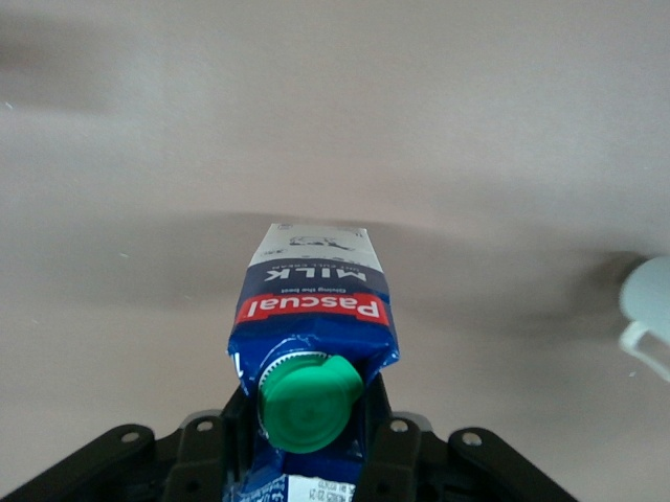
the spot at (31, 124) camera range: 0.364 metres
green cap (x, y): (307, 402)
